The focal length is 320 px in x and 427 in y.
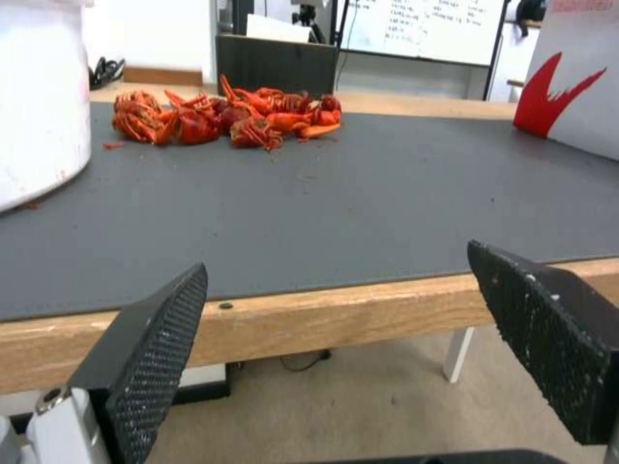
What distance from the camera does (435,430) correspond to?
104.6 cm

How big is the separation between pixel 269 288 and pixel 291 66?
0.517 m

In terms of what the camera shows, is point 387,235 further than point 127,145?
No

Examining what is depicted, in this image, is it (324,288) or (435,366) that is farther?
(435,366)

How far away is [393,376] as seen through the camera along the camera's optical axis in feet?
3.911

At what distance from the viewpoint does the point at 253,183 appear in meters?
0.254

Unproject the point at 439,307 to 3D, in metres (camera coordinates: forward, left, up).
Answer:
(0.169, -0.070, -0.029)

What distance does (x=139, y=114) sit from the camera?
30.9 centimetres

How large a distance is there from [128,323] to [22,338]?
7.6 cm

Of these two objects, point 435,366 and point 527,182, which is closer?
point 527,182

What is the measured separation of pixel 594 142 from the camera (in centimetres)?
44.6

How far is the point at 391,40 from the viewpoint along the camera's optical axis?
8.376ft

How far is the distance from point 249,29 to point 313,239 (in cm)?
52.6

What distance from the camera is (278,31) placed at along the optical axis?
61.8cm

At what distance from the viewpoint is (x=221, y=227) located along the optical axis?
0.194 m

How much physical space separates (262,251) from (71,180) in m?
0.161

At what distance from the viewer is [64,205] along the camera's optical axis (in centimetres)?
19.7

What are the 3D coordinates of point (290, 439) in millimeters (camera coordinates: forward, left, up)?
(971, 58, -478)

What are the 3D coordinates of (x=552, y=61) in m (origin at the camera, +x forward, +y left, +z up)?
(0.486, -0.382, 0.204)

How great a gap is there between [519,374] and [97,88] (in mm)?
1563

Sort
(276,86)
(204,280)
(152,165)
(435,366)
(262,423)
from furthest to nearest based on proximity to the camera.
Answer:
(435,366), (262,423), (276,86), (152,165), (204,280)

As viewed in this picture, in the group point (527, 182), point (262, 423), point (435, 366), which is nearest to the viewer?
point (527, 182)

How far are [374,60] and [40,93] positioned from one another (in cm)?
308.0
